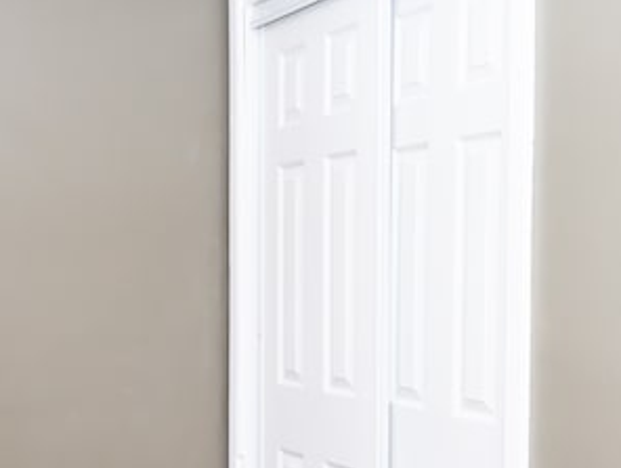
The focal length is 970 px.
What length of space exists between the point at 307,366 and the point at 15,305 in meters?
0.85

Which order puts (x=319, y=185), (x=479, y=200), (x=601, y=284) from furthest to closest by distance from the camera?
(x=319, y=185) → (x=479, y=200) → (x=601, y=284)

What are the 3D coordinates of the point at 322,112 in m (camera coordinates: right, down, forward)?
(0.03, -0.34, 2.73)

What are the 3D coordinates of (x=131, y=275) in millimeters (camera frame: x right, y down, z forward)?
(-545, 130, 2950)

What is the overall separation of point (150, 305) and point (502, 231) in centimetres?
129

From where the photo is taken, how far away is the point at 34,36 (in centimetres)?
285

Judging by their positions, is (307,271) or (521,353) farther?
(307,271)

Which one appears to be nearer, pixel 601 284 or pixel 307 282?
pixel 601 284

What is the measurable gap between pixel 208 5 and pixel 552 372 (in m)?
1.79

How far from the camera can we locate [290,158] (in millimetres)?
2869

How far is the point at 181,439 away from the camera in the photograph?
9.86 ft

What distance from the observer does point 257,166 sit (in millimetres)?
3029

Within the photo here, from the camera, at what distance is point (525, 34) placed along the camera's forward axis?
1.93 meters

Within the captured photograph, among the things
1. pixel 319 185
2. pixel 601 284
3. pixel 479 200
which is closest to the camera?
pixel 601 284

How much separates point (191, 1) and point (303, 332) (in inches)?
43.8

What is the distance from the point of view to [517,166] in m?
1.93

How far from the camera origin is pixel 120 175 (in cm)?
296

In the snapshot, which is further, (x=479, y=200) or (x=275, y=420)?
(x=275, y=420)

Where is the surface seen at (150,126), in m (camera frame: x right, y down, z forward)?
(-0.49, -0.32, 3.01)

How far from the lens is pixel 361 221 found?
8.31 feet

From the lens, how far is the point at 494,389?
2078 mm

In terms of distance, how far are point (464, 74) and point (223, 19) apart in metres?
1.16

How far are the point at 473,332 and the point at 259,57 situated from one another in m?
1.30
